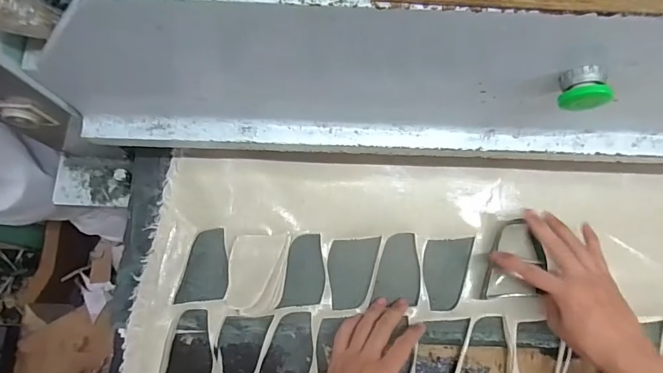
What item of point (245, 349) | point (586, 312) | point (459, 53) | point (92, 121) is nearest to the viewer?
point (586, 312)

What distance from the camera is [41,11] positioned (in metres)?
0.330

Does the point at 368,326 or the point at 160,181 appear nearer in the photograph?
the point at 368,326

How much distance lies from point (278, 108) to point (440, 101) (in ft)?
0.796

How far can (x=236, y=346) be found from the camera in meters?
0.522

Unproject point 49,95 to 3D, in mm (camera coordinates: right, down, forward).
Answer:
(-282, -91, 415)

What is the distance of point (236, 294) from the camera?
1.644 feet

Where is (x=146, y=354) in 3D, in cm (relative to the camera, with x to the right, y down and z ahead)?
(-21.9, 19.8, 49.2)

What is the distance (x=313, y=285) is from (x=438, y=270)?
157 mm

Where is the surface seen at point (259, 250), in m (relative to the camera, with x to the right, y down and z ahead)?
(-0.087, 0.077, 0.506)

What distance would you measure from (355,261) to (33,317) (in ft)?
5.020

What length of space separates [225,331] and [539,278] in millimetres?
370

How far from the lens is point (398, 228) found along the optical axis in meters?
0.526

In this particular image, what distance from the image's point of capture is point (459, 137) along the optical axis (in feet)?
1.496

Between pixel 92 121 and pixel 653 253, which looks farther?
pixel 653 253

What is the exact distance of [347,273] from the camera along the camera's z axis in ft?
1.709

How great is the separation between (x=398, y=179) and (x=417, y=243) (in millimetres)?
84

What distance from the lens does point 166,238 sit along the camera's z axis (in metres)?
0.521

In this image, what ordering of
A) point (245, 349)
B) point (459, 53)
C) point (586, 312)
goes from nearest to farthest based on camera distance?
point (586, 312) → point (245, 349) → point (459, 53)

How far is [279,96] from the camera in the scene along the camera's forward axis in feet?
2.057

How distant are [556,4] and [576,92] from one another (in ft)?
0.329

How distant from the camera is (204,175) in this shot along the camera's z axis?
0.530 m
